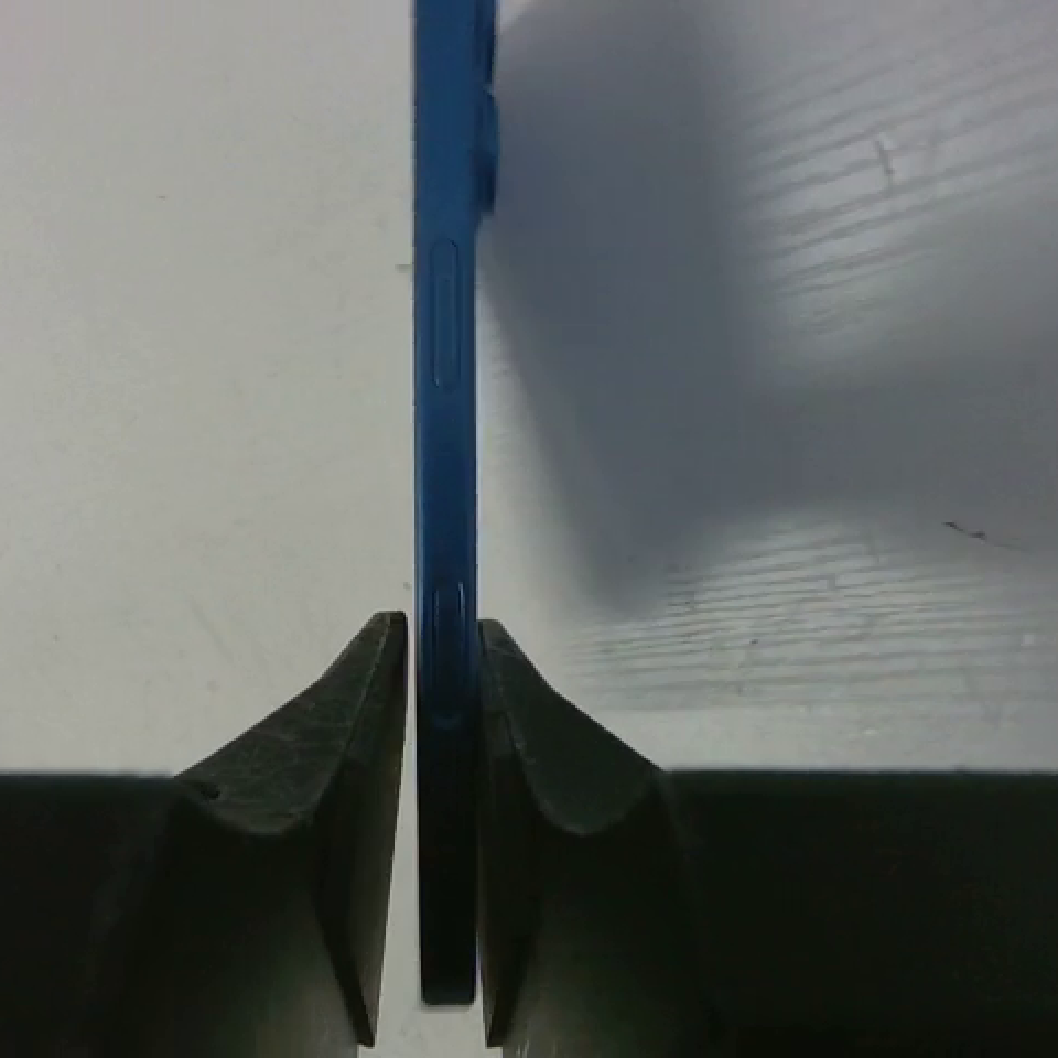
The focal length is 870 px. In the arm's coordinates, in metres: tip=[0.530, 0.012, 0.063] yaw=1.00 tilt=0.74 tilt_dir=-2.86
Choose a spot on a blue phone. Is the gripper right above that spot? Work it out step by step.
Blue phone: pixel (452, 441)
Where the gripper would land: (573, 534)
Error right in the picture ≈ 0.020 m (as if seen from straight overhead; perspective puts the point's pixel left of the landing spot)
Error up in the picture ≈ 0.044 m
Picture right, in the arm's axes = (cos(yaw), sin(yaw)) = (cos(1.00), sin(1.00)) = (0.540, 0.841)
Picture up, in the arm's axes = (-sin(yaw), cos(yaw)) = (-0.841, 0.540)
Move = error right × picture right + error up × picture up = 0.020 × (0.540, 0.841) + 0.044 × (-0.841, 0.540) = (-0.026, 0.041) m
New position = tip + move = (0.530, 0.012) + (-0.026, 0.041) = (0.504, 0.053) m
Distance to move = √((-0.026)² + 0.041²) = 0.049 m
Lined up (within 0.02 m)? 0.049 ≥ 0.02, so no
